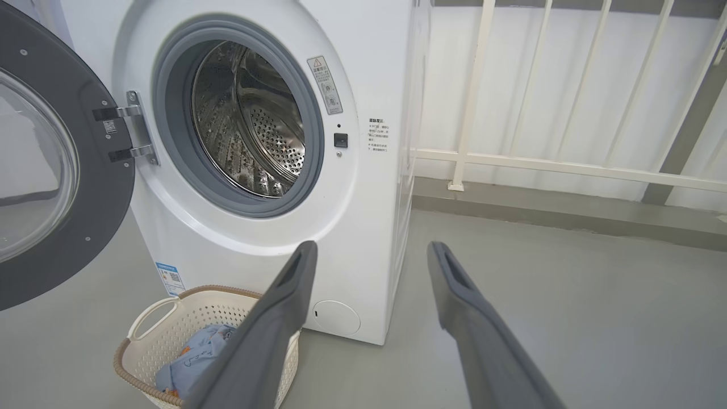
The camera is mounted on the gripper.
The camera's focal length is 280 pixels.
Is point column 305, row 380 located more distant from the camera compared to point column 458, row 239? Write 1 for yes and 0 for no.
0
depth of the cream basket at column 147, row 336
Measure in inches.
19.6 inches
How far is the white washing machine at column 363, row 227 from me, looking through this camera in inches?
18.4 inches
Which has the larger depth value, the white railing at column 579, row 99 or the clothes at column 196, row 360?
The white railing
